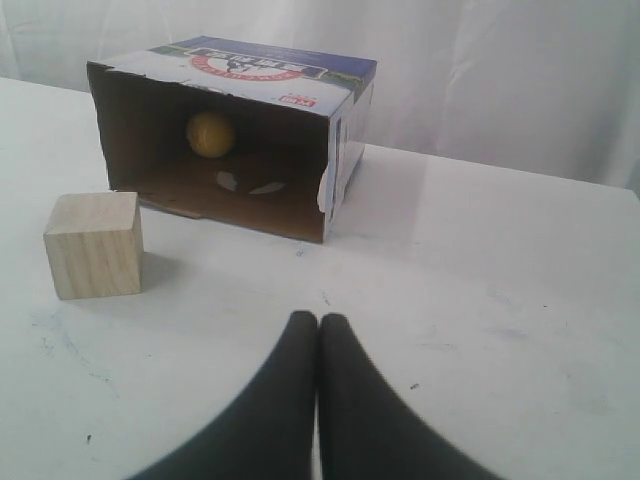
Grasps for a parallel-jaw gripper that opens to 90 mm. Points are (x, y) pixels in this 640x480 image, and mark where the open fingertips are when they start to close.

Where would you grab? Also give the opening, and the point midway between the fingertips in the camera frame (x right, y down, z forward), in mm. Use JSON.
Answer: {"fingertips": [[42, 247], [154, 239]], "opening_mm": 83, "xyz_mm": [-178, 20, 403]}

